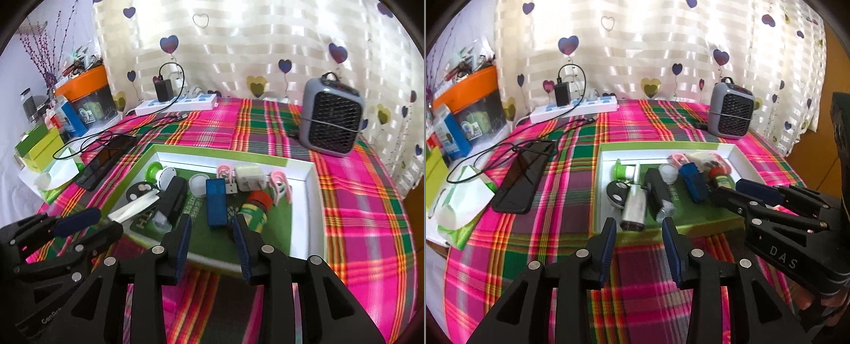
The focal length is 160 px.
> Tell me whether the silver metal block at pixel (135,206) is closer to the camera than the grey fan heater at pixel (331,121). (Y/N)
Y.
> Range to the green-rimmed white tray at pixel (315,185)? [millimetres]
163mm.
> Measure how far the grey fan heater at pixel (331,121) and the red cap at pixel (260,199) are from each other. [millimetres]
183mm.
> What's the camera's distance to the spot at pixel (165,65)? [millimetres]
428mm.
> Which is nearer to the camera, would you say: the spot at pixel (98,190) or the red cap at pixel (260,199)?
The red cap at pixel (260,199).
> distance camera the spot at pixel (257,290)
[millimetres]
121mm.
